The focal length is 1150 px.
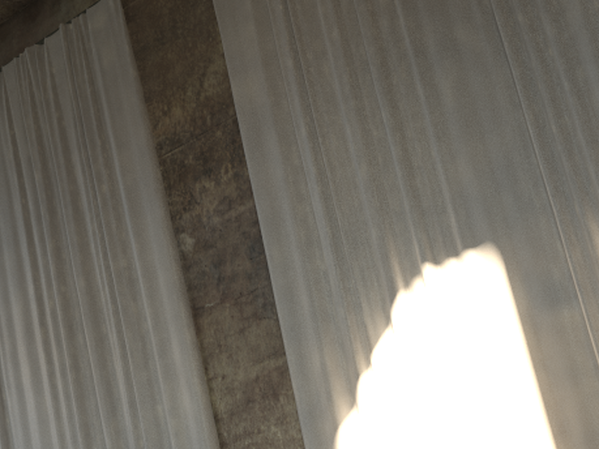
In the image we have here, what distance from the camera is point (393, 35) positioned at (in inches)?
406

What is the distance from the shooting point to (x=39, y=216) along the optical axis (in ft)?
40.3

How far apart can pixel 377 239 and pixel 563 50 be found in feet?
6.71

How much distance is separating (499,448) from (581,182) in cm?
211

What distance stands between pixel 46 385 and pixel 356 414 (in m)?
3.67

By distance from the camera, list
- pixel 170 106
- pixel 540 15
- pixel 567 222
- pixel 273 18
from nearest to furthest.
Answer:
1. pixel 567 222
2. pixel 540 15
3. pixel 273 18
4. pixel 170 106

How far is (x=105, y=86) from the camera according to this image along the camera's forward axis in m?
12.1

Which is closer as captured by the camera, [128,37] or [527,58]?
[527,58]

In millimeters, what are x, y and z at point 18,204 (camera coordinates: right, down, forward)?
(-3073, -234, 12469)

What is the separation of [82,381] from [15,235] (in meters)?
2.00

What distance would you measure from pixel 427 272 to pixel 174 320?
267 centimetres

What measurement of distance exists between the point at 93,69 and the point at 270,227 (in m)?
3.11

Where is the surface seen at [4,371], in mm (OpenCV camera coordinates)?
(-3161, 1559, 12010)

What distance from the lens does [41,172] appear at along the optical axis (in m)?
12.3

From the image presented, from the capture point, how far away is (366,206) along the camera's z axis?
1002cm

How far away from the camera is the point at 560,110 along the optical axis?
9.33m

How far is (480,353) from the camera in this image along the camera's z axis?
9.18 meters

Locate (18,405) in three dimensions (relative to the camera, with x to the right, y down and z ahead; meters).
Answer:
(-2.96, 1.89, 11.79)

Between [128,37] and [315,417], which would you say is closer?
[315,417]

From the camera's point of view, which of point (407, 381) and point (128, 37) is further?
point (128, 37)

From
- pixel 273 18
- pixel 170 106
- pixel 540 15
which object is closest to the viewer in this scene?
pixel 540 15

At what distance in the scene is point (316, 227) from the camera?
10.4 metres

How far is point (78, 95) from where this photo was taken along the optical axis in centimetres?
1226
